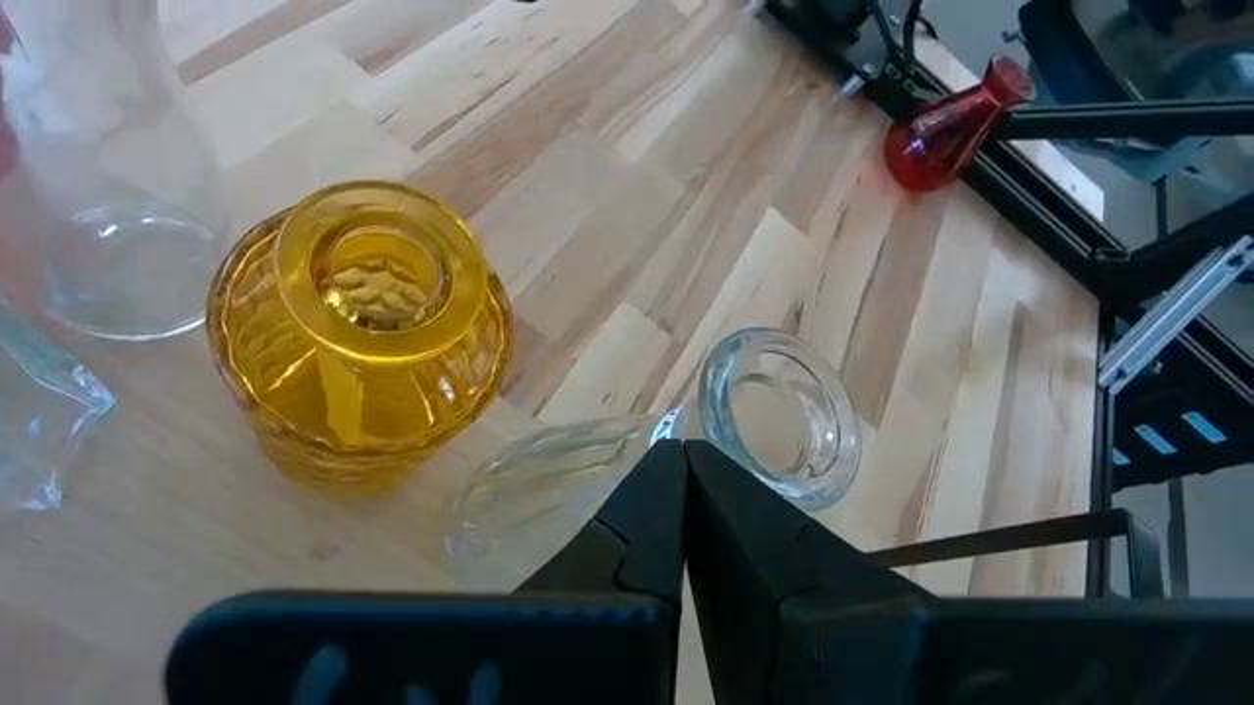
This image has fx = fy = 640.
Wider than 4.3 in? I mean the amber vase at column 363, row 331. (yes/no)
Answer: No.
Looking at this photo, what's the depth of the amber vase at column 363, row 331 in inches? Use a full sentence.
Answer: The amber vase at column 363, row 331 is at a depth of 5.3 in.
